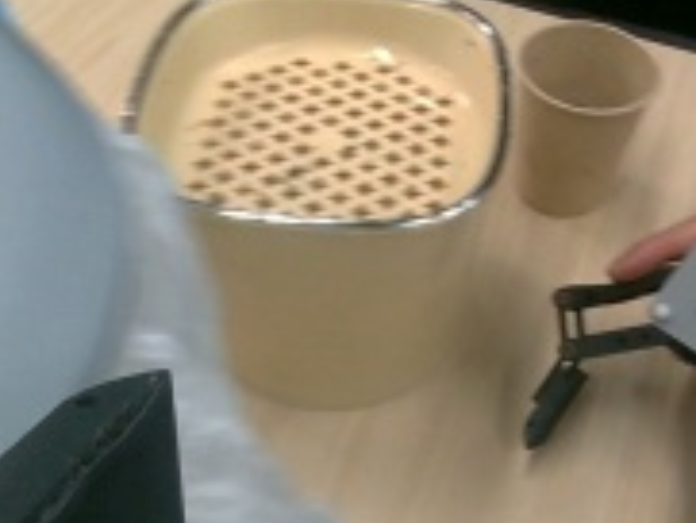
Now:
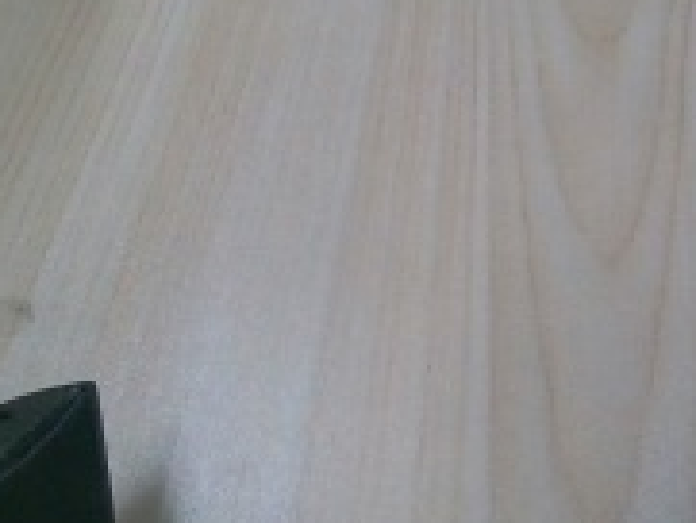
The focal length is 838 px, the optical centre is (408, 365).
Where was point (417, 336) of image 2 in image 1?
out of view
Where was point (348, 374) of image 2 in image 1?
out of view
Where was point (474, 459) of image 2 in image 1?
out of view
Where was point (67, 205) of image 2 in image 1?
out of view
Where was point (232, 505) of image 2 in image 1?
out of view
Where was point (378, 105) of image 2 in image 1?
[610, 516]
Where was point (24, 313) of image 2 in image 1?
out of view
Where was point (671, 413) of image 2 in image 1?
out of view
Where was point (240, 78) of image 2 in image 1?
[561, 491]
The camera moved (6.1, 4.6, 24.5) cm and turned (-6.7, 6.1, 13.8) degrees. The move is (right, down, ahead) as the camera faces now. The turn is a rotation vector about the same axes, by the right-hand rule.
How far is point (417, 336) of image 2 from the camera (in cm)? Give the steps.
In image 1: out of view, so can't triangulate
Depth ≈ 11.4 cm
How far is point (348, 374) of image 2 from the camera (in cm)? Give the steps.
In image 1: out of view, so can't triangulate
Depth ≈ 11.1 cm
